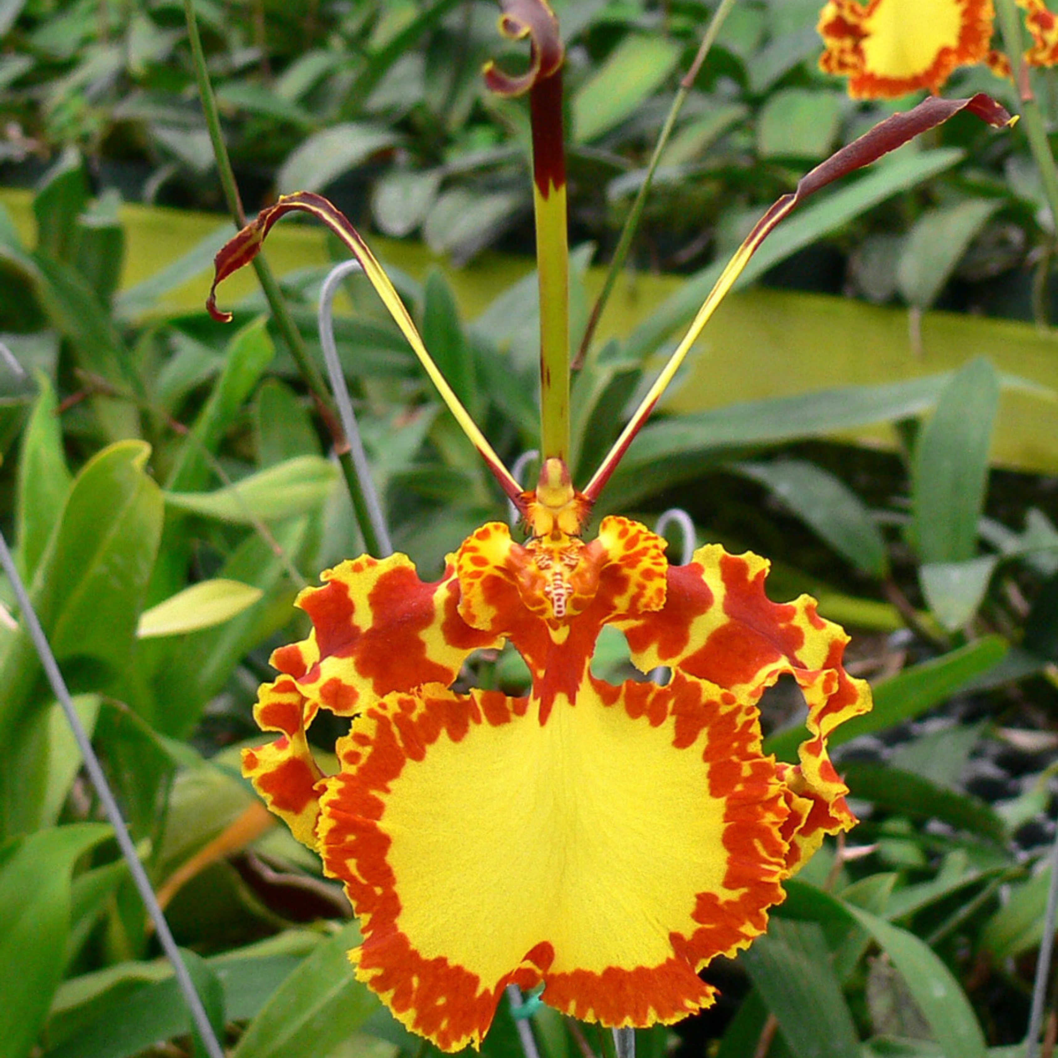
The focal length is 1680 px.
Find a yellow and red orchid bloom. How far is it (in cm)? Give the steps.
Pixel: (580, 755)
Opposite edges: (476, 1044), (543, 0)
Size in pixels = √((543 - 476)² + (1044 - 0)²) = 1046 px
Actual size ≈ 13.4 cm
Depth = focal length × actual size / size in pixels = 1680 × 13.4 / 1046 = 21.5 cm
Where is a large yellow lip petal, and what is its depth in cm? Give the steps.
Pixel: (553, 851)
Opposite edges: (328, 870), (779, 829)
Size in pixels = √((779 - 328)² + (870 - 829)²) = 453 px
Actual size ≈ 5.7 cm
Depth = focal length × actual size / size in pixels = 1680 × 5.7 / 453 = 21.1 cm
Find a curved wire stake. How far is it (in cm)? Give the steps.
Pixel: (347, 404)
Opposite edges: (328, 273), (379, 556)
Size in pixels = √((379 - 328)² + (556 - 273)²) = 288 px
Actual size ≈ 4.6 cm
Depth = focal length × actual size / size in pixels = 1680 × 4.6 / 288 = 26.8 cm
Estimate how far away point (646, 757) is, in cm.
21.6
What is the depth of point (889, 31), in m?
0.31
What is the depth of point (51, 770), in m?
0.35
